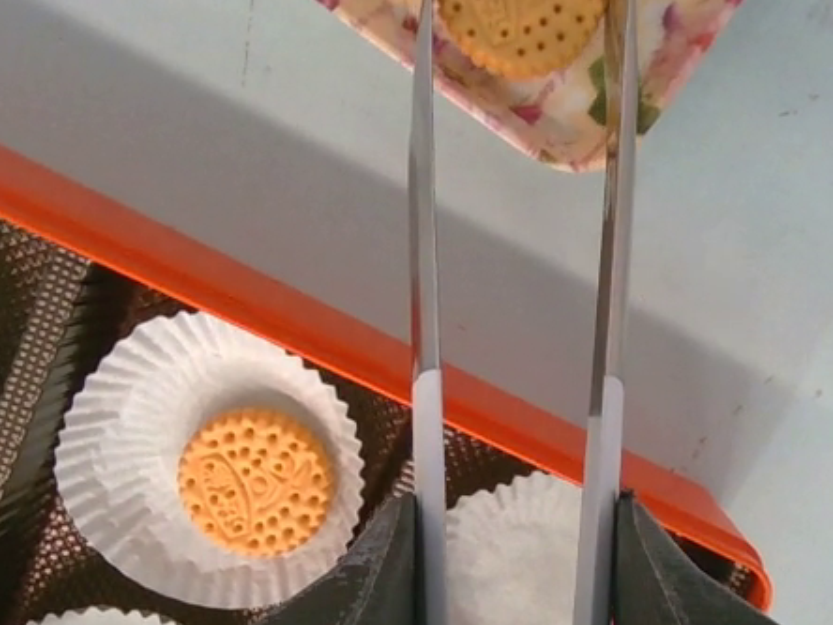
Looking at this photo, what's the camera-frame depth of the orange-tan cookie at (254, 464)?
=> 25.3 centimeters
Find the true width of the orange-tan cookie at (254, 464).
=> 4.9 centimeters
